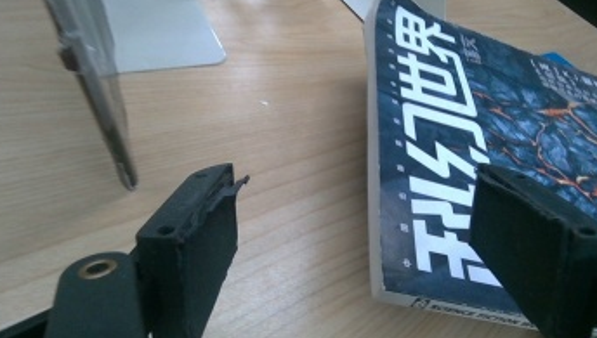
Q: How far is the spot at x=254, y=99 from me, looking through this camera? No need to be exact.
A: It's 9 in away.
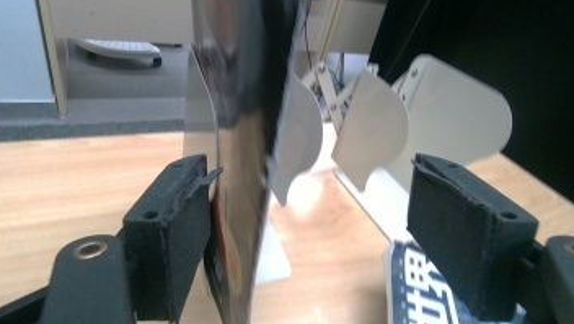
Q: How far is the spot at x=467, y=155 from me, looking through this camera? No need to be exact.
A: It's 16 in away.
